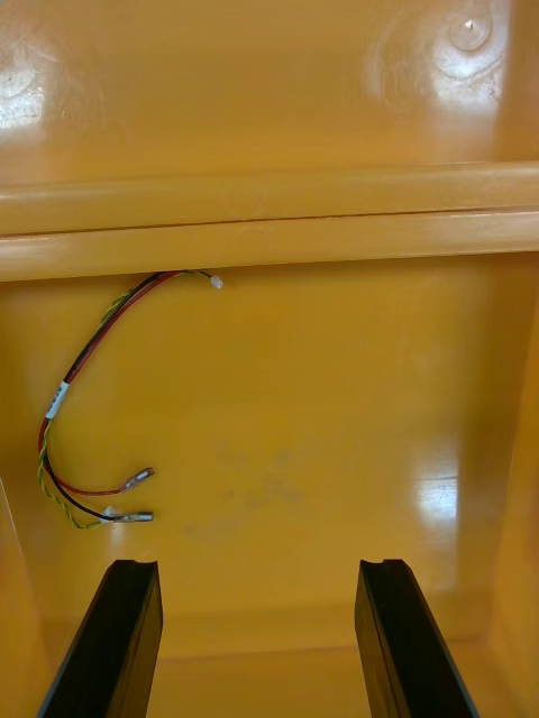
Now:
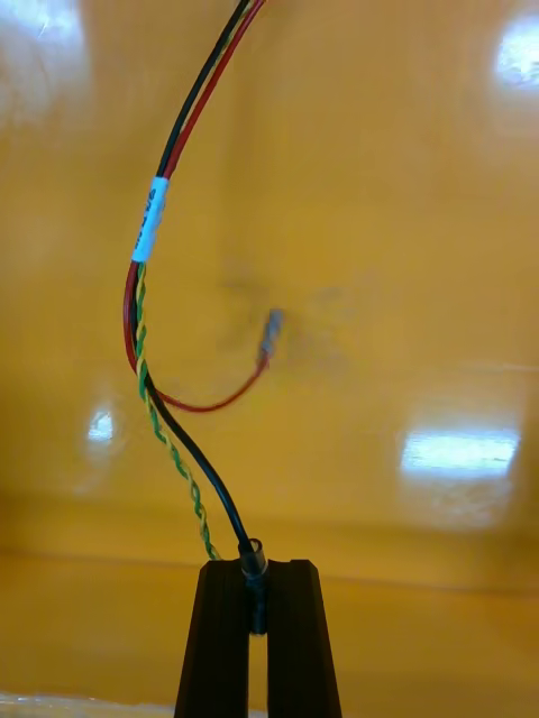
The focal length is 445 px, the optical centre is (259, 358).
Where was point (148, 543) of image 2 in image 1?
[186, 643]
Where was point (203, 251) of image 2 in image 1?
[200, 443]
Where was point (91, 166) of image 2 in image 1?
[124, 406]
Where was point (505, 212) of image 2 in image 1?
[382, 393]
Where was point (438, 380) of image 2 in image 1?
[368, 496]
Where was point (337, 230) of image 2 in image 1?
[281, 418]
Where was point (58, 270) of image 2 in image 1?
[108, 467]
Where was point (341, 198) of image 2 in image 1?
[280, 401]
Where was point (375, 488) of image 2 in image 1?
[344, 575]
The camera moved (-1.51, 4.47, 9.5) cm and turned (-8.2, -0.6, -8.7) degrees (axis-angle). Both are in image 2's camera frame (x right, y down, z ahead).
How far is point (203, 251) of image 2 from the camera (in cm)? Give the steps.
Same point in image 1: (200, 443)
Lens distortion: small
Without the rotation = (200, 443) rotated by (8.2, 0.6, 8.7) degrees = (198, 369)
Disparity in y = 369 − 251 = 118 px
Pixels from centre = 369 − 358 = 11 px
Depth = (focal length × move down − pixels from centre × move ahead) ÷ disparity = (445 × 4.47 − 11 × 9.5) ÷ 118 = (1989.15 − 104.5) ÷ 118 = 1884.65 ÷ 118 = 16.0 cm
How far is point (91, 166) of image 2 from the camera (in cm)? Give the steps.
Same point in image 1: (124, 406)
Lens distortion: small
Without the rotation = (124, 406) rotated by (8.2, 0.6, 8.7) degrees = (128, 322)
Disparity in y = 322 − 166 = 156 px
Pixels from centre = 322 − 358 = -36 px
Depth = (focal length × move down − pixels from centre × move ahead) ÷ disparity = (445 × 4.47 − (-36) × 9.5) ÷ 156 = (1989.15 − (-342)) ÷ 156 = 2331.15 ÷ 156 = 14.9 cm
